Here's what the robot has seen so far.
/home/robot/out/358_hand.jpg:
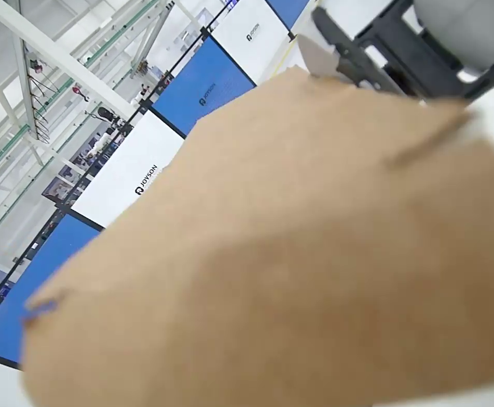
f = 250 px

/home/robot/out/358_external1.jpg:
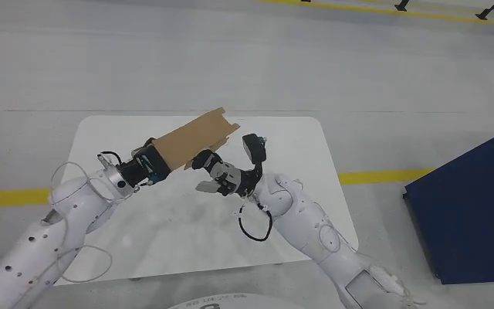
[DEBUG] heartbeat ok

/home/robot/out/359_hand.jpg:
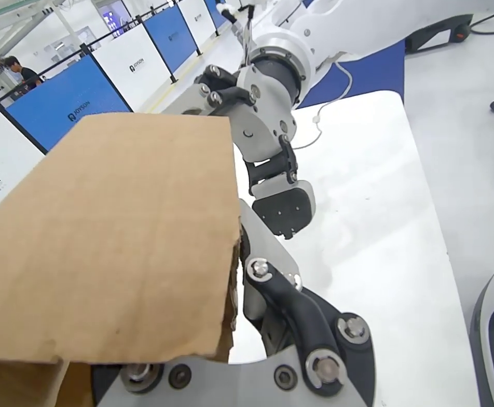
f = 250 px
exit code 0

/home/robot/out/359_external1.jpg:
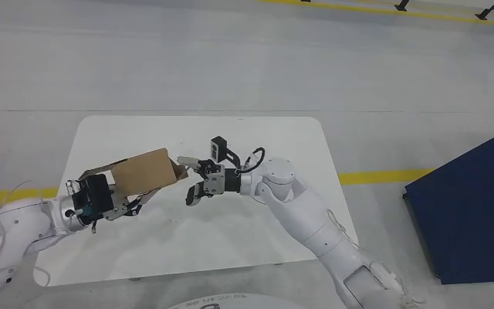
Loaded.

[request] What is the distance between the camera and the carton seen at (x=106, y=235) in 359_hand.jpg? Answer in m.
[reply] 0.07 metres
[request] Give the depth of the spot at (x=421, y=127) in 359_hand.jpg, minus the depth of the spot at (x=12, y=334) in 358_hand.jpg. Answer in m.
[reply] -0.51 metres
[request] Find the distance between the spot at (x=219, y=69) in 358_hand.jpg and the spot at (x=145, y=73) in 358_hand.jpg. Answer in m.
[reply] 3.63 metres
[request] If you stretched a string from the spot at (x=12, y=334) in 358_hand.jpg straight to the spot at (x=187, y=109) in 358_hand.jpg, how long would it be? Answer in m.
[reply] 2.92 metres
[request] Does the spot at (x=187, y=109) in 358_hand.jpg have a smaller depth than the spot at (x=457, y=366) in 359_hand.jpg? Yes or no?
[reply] no
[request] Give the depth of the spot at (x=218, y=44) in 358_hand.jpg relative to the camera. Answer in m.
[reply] 3.30 metres
